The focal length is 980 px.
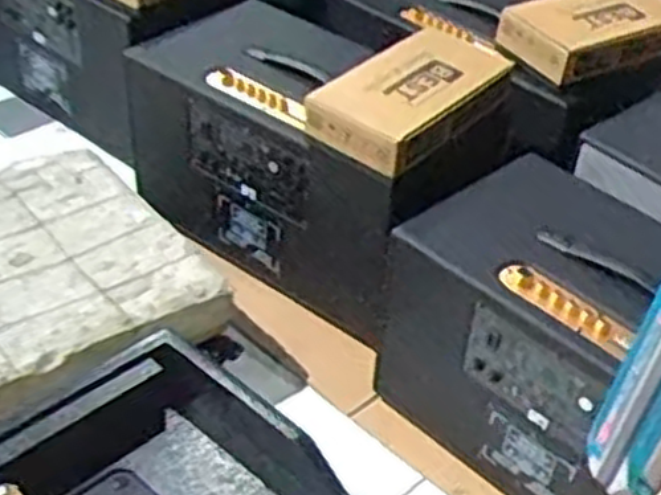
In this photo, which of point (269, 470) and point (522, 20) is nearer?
point (269, 470)

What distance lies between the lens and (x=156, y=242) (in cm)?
125.3

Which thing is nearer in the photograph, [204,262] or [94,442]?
[94,442]

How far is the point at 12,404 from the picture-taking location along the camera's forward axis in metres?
1.065

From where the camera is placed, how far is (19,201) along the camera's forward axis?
1294mm

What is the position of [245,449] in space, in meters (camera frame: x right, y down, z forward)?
(-0.049, 0.117, 0.565)

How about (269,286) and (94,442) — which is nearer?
(94,442)

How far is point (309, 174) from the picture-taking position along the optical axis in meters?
1.250

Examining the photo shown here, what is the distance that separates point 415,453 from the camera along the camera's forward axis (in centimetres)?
120.4

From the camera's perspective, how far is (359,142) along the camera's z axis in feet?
3.822

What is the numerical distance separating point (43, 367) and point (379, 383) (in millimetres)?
421

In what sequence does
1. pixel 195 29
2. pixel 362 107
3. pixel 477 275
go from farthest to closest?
pixel 195 29, pixel 362 107, pixel 477 275

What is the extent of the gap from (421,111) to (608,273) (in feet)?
0.967

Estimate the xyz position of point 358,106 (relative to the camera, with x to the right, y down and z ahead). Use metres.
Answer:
(0.034, -0.166, 1.168)

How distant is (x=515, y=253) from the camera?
42.32 inches

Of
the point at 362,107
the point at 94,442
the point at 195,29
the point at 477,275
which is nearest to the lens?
the point at 94,442

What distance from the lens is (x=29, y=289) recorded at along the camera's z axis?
3.859ft

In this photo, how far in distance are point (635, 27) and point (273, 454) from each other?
1.119 meters

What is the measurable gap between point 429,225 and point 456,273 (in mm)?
61

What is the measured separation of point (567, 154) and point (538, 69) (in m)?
0.126

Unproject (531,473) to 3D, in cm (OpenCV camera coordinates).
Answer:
(23.1, 25.9, 110.2)

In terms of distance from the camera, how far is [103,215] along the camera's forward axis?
128.0 centimetres

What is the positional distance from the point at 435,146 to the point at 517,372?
301 mm
